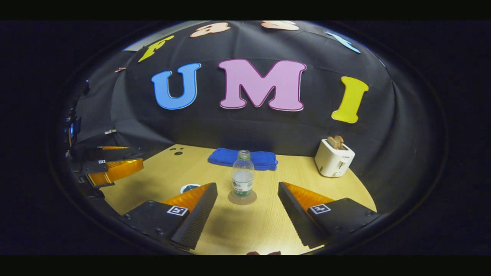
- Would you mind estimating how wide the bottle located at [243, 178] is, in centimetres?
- 5.9 cm
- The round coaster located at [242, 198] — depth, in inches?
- 14.6 in
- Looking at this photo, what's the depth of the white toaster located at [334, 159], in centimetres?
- 44.0 cm
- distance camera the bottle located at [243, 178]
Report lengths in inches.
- 12.4 in
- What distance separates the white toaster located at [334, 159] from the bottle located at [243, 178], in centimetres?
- 42.3 cm
